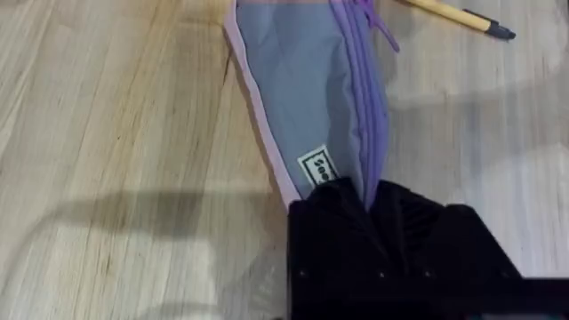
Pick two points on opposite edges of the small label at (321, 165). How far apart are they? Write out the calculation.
Physical size ≈ 1.8 cm
Endpoints: (305, 174), (331, 161)
Size in the image = √((331 - 305)² + (174 - 161)²) = 29 px
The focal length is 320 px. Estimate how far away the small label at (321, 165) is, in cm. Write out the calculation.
Distance from the camera = focal length × physical size / size in the image = 320 × 1.8 / 29 = 19.9 cm
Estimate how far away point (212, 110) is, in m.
0.26
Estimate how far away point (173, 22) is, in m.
0.27
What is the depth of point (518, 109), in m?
0.34
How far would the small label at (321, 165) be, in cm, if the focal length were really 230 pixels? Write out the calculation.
Distance from the camera = focal length × physical size / size in the image = 230 × 1.8 / 29 = 14.3 cm
